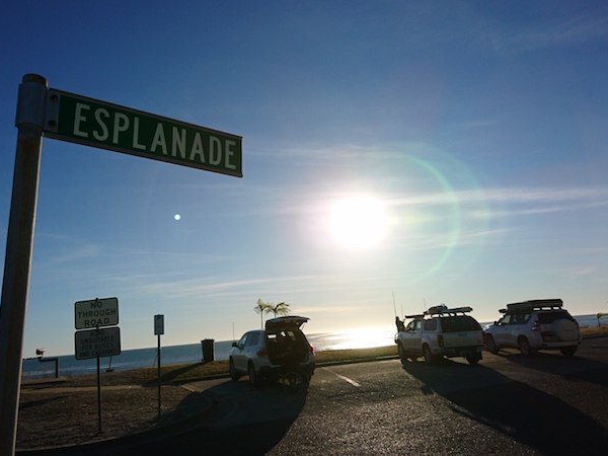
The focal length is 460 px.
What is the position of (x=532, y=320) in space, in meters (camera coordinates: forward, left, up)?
(18.72, -8.88, -3.63)

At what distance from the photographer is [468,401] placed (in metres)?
10.3

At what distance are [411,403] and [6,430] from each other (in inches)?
351

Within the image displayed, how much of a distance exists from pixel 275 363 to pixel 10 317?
11.2 metres

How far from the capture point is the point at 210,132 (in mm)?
4623

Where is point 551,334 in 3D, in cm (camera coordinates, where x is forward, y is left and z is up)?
(1816, -931, -404)

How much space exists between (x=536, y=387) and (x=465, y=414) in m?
3.67

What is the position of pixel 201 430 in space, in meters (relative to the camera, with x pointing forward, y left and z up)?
(8.70, 1.99, -3.88)

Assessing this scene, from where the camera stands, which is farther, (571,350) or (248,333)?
(571,350)

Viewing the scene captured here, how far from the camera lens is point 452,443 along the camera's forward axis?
713 cm

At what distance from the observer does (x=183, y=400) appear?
1180 centimetres

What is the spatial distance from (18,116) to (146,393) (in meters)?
11.8

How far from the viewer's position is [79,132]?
375 cm

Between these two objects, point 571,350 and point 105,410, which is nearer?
point 105,410

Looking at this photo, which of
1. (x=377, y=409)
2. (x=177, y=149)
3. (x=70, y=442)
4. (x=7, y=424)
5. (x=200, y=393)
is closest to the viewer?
(x=7, y=424)

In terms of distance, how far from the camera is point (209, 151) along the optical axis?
15.0ft

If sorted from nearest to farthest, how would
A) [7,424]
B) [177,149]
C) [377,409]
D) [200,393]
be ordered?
[7,424], [177,149], [377,409], [200,393]

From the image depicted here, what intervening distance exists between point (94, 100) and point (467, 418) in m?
8.28

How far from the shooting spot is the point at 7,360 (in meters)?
2.93

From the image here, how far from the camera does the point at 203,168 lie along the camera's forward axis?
4479 millimetres

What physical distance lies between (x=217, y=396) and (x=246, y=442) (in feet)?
17.4

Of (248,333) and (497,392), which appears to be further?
(248,333)

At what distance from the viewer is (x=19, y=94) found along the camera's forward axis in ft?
11.3
